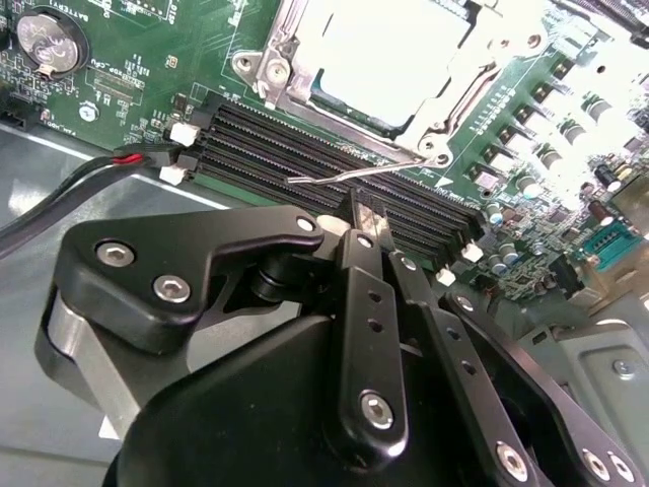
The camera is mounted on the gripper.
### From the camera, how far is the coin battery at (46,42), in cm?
Approximately 14.3 centimeters.

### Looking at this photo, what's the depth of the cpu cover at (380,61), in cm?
Approximately 14.6 centimeters.

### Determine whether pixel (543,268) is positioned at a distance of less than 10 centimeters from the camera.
No.

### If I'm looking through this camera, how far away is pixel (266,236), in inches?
Approximately 3.9 inches.

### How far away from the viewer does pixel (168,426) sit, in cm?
Approximately 5.5 centimeters.

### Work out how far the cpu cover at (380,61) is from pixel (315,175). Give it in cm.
Approximately 5.8 centimeters.

